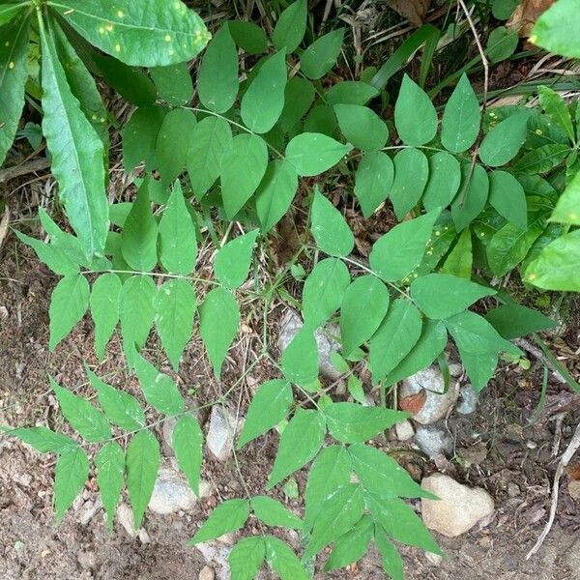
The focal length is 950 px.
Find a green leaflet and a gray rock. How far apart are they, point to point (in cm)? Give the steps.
Green leaflet: at (73, 153), depth ≈ 50.4 cm
Gray rock: at (453, 506), depth ≈ 69.6 cm
Difference across the image ≈ 32.9 cm
Depth difference = 69.6 - 50.4 = 19.2 cm
Straight-line distance = √(difference across the image² + depth difference²) = √(32.9² + 19.2²) = 38.1 cm
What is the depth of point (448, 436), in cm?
71.1
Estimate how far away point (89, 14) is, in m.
0.49
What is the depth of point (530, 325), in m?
0.59
